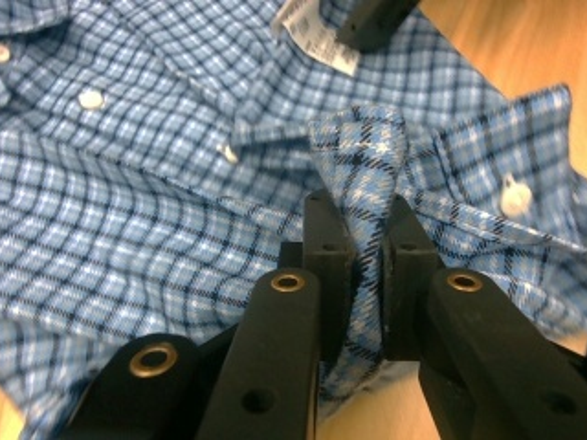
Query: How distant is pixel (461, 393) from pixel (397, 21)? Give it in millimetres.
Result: ~155 mm.
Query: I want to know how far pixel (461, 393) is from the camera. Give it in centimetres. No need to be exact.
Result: ~7 cm.
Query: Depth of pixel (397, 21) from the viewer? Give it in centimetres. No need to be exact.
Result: ~17 cm.
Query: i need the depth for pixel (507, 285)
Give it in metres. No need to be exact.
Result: ~0.13 m.
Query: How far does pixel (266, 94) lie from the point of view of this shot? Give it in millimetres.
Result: ~176 mm.
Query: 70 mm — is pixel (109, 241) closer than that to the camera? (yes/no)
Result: No.
